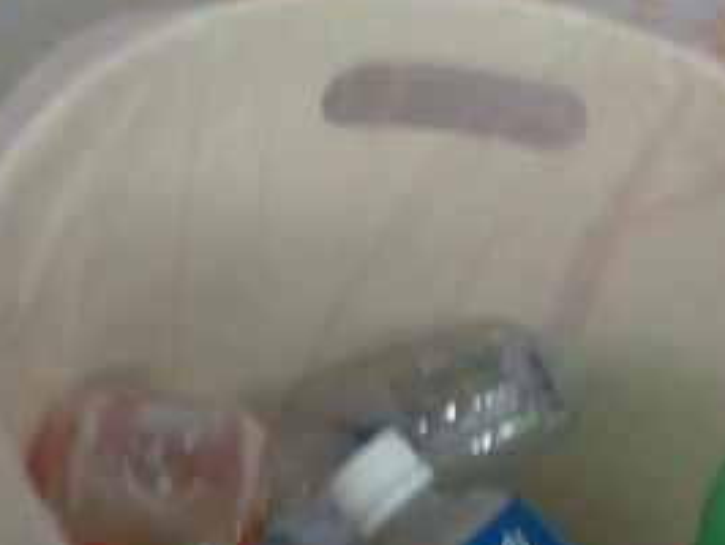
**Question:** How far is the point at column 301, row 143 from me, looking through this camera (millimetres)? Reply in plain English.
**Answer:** Maybe 336 mm.

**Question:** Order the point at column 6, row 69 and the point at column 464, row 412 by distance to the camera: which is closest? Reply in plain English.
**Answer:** It looks like the point at column 464, row 412 is nearer.

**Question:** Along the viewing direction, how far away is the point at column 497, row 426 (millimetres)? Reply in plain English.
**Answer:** It's roughly 374 mm from the lens.

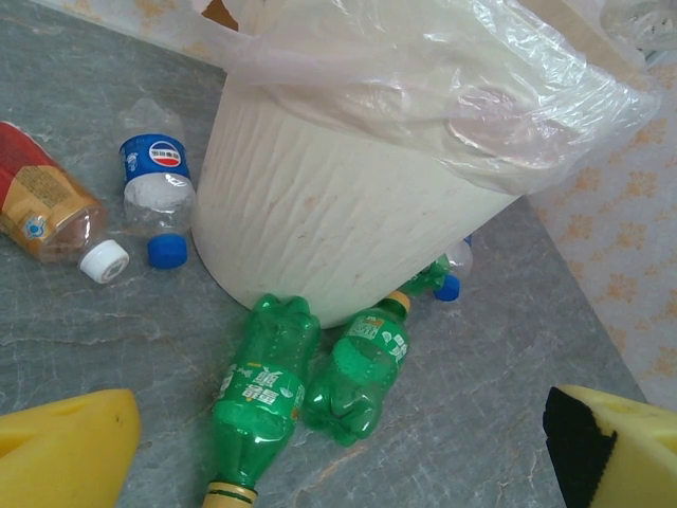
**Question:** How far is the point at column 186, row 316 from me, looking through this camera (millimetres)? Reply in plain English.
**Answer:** Maybe 345 mm.

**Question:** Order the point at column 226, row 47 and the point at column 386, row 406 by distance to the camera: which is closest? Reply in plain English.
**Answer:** It looks like the point at column 226, row 47 is nearer.

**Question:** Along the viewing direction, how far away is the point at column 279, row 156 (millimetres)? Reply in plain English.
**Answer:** It's roughly 257 mm from the lens.

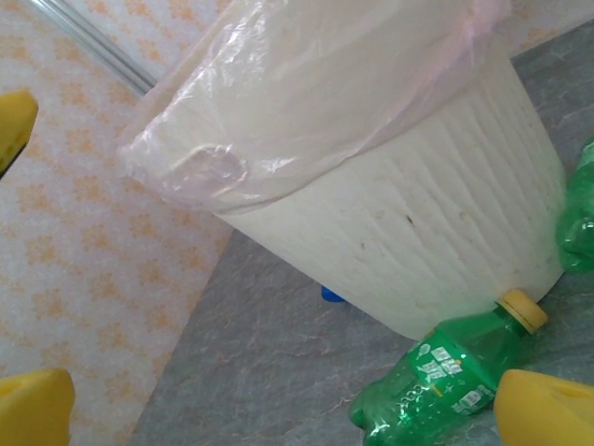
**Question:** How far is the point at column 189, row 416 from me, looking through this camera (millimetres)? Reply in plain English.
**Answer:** Maybe 590 mm.

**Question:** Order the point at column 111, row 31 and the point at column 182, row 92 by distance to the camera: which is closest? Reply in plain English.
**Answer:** It looks like the point at column 182, row 92 is nearer.

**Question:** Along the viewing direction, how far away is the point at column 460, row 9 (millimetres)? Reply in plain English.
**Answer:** It's roughly 224 mm from the lens.

